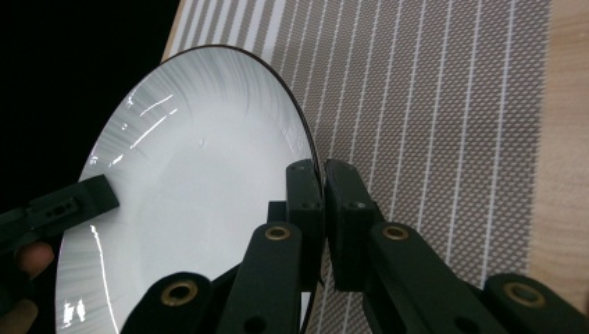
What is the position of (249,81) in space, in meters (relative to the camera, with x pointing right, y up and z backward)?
(-0.025, 0.047, -0.167)

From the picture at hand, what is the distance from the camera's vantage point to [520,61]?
12.3cm

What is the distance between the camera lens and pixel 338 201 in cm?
7.9

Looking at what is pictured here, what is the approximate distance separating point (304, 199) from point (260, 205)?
0.284 ft

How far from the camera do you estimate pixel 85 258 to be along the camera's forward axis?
18.9cm

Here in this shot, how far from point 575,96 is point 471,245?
66mm

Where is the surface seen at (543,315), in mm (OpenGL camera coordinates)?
(41, -24, -50)

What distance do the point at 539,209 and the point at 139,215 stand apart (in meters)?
0.210

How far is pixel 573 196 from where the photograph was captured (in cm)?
10.4

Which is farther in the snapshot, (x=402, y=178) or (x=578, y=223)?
(x=402, y=178)

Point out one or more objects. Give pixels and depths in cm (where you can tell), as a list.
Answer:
- placemat [432,125]: 13.8 cm
- plate [202,188]

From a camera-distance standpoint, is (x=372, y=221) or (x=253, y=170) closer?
(x=372, y=221)

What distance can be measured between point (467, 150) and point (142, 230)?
19.0 centimetres

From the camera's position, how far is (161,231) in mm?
189

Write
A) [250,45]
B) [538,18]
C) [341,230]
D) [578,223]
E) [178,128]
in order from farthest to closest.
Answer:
[250,45] → [178,128] → [538,18] → [578,223] → [341,230]

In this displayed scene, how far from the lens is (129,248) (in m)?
0.193

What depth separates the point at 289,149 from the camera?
0.148 metres

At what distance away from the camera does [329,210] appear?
0.089 m
